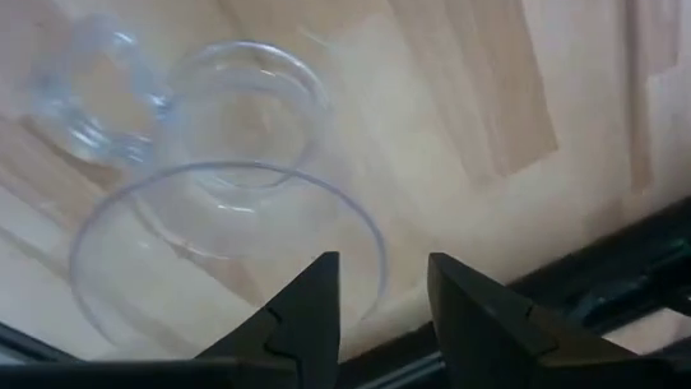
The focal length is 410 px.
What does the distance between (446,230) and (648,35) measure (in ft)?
0.40

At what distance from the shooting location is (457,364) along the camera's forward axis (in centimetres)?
8.6

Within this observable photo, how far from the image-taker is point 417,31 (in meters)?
0.15

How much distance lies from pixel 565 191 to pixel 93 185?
0.22m

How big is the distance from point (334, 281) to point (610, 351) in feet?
0.16

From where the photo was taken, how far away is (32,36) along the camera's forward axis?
0.441 feet

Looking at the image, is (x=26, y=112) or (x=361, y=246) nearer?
(x=26, y=112)

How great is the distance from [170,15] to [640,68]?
190 millimetres

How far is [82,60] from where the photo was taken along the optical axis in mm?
141

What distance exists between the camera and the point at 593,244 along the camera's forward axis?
244 millimetres

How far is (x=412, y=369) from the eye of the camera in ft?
0.85

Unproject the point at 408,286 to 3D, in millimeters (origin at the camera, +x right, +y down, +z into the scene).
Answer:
(37, 53, 241)

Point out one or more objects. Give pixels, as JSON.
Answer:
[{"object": "clear cup", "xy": [223, 227]}]

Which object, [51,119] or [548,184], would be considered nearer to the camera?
[51,119]

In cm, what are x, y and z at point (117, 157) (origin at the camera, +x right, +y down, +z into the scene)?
(-8.9, -1.4, 16.4)

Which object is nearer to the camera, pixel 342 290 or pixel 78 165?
pixel 78 165

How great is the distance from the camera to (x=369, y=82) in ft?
0.53

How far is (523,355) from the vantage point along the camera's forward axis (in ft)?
0.20
